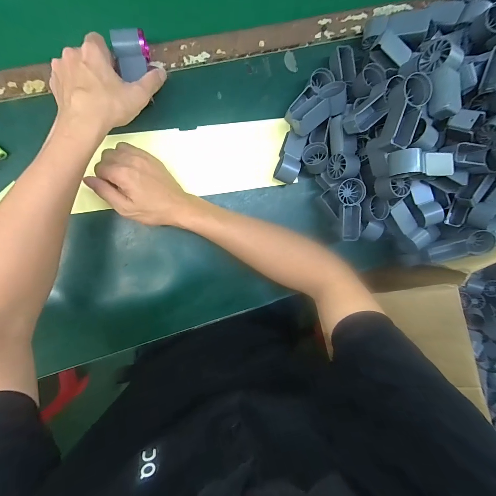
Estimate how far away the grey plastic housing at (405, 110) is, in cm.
33.6
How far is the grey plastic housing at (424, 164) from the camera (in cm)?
34.7
